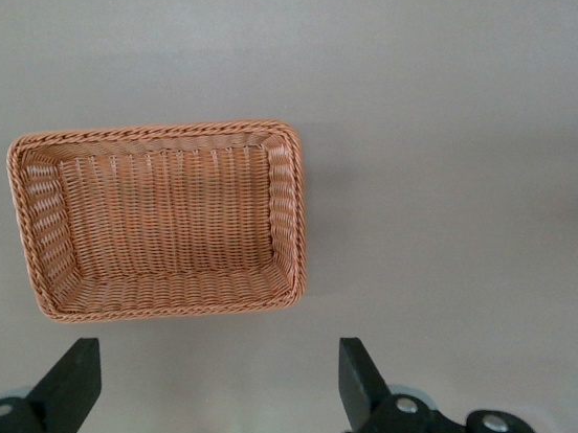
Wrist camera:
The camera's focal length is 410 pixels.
Prompt: how far left or right do the fingers have to go to be in line with the brown basket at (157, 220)
No need to be exact. Reply in plain English.
Response: Should be 0.11 m left.

